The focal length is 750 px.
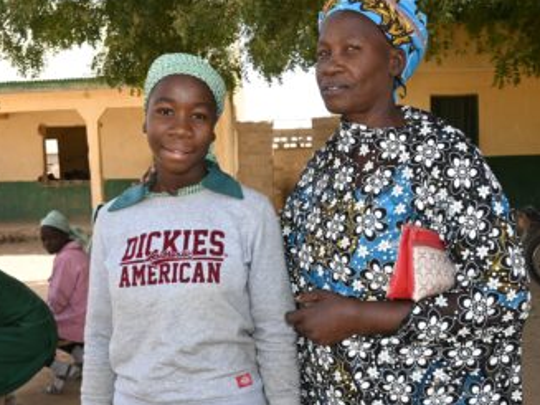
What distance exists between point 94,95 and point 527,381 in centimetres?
1137

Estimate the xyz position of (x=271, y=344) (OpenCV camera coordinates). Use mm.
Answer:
(3, 319, 1676)

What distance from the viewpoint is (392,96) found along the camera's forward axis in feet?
5.52

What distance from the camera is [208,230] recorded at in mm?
1648

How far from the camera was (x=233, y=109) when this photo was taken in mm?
14792

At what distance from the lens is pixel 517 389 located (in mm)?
1620

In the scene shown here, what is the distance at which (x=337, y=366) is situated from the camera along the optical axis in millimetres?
1650

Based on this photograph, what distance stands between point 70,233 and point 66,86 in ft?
30.7

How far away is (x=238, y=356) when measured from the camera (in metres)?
1.66

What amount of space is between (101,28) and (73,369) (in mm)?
4493

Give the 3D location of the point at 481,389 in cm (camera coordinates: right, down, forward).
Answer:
(44, 39, 158)

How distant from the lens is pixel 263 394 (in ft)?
5.57

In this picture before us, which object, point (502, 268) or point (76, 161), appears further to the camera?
point (76, 161)

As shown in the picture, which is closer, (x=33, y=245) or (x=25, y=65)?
(x=25, y=65)

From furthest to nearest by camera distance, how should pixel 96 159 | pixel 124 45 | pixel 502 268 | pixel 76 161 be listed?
pixel 76 161 > pixel 96 159 > pixel 124 45 > pixel 502 268

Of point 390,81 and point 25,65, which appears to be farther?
point 25,65

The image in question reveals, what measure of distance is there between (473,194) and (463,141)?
0.42ft

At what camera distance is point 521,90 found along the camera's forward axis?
1361 cm

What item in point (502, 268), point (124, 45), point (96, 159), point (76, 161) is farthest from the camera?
point (76, 161)

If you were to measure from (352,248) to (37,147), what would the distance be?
56.1 feet

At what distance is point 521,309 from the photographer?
1519mm

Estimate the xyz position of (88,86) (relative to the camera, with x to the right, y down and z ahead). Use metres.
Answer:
(-3.44, -2.19, 14.13)

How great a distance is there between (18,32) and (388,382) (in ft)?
25.1
